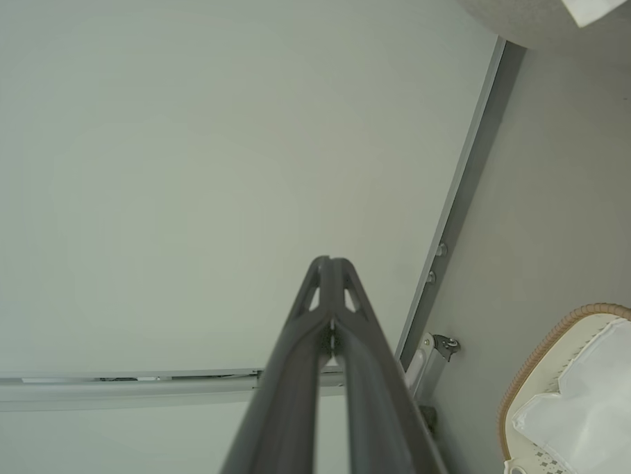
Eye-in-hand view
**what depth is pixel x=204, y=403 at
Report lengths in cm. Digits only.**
82.5

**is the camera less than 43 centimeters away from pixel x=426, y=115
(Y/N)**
N

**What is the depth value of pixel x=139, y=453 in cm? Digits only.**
71.9

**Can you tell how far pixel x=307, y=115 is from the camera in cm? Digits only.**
64.6

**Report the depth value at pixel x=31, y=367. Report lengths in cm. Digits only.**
87.1

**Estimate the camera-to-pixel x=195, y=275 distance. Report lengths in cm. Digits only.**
79.1

